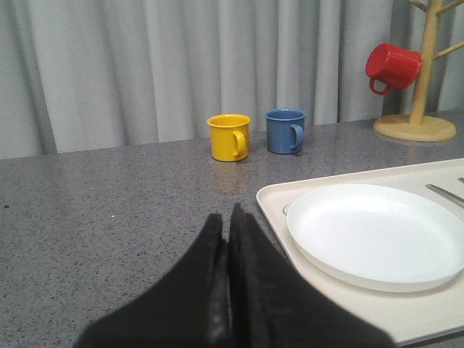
1. From the camera, how far is the plate at column 382, row 238 in cm? Digits only.
39.7
2. What would you say the width of the red mug at column 392, row 64 is in cm? Digits only.
10.1
3. What's the as-the-crow-flies distance from the tray at column 413, row 317 to the wooden mug tree at column 416, row 127 in cm? Digits only.
52.2
4. If you stretched a string from the red mug at column 392, row 64 straight to the plate at column 382, row 238, how long would it be in cm? Digits only.
39.2
